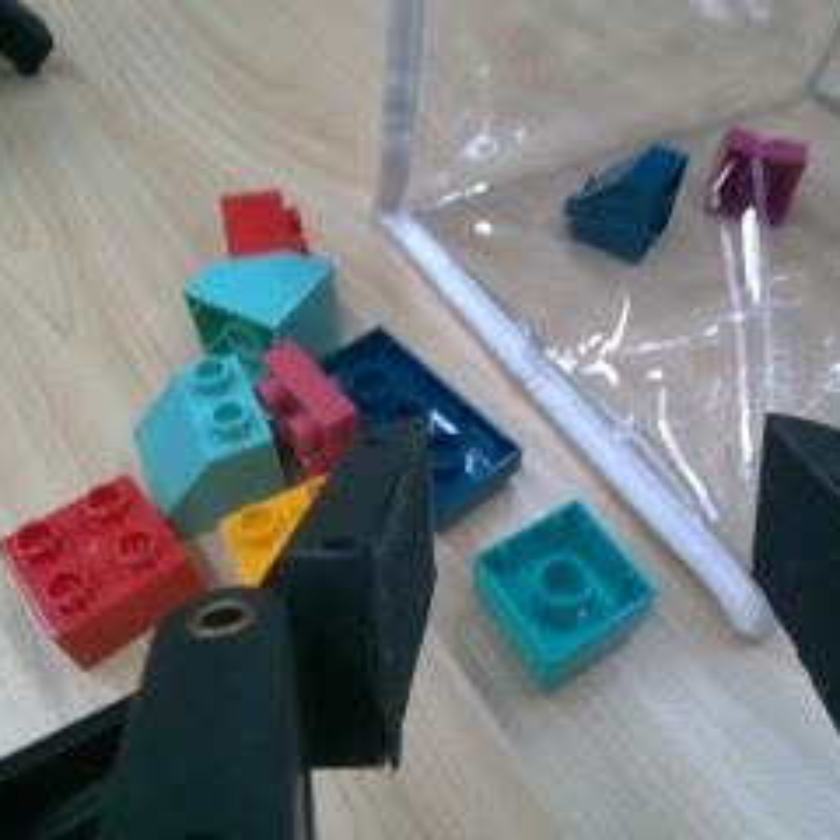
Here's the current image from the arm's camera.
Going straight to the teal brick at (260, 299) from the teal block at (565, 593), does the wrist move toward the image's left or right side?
Left.

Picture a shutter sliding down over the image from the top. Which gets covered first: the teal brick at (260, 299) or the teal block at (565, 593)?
The teal brick.

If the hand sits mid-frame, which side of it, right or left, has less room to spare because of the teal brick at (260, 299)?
Left.

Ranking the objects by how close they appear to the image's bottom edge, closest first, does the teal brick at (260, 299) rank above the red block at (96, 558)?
No.

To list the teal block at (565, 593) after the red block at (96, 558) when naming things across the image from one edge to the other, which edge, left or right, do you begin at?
Left.

